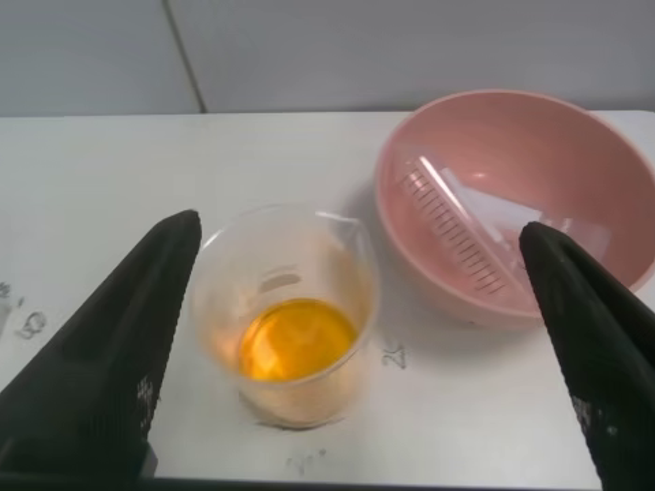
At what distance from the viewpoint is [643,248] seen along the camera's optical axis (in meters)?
0.222

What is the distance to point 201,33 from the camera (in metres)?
0.317

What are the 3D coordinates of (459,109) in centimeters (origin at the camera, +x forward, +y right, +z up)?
(28.1, 8.3, 8.6)

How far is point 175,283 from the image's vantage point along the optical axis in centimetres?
10.1

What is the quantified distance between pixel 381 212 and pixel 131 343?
0.168m

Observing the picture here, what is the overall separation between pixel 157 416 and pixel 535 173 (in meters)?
0.279

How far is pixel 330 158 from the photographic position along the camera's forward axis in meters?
0.351

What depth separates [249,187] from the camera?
1.111 feet

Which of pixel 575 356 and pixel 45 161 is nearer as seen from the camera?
pixel 575 356

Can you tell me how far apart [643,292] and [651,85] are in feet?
0.574

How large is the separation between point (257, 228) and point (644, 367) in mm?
158

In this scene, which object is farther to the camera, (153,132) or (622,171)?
(153,132)

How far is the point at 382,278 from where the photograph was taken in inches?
11.50

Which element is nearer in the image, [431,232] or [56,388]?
[56,388]

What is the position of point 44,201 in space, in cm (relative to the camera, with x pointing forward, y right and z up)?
(33.9, -22.0, 3.4)

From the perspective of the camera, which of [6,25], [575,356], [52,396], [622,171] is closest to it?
[52,396]

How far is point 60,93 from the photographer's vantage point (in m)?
0.367

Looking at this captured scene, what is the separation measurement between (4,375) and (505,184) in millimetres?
343

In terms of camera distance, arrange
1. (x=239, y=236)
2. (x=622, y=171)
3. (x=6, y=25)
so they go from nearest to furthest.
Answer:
(x=239, y=236) < (x=622, y=171) < (x=6, y=25)

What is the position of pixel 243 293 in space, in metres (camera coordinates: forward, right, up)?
(0.243, -0.046, -0.027)

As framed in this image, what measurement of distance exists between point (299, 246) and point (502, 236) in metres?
0.144

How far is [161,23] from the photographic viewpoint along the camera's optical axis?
1.023 feet

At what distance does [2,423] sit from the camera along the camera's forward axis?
6.4 cm
